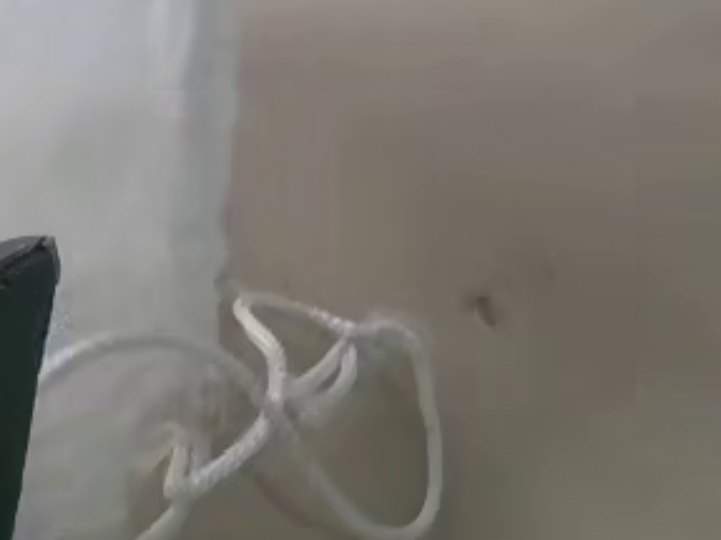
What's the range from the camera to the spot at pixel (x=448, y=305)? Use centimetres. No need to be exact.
About 19cm.
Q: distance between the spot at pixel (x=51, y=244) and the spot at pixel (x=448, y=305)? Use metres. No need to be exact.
About 0.10m.
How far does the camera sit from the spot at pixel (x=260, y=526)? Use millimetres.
About 143mm.
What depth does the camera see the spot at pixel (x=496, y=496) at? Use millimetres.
About 158mm.
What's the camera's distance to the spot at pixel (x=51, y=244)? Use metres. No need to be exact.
About 0.10m.
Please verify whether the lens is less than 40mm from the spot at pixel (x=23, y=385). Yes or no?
No.
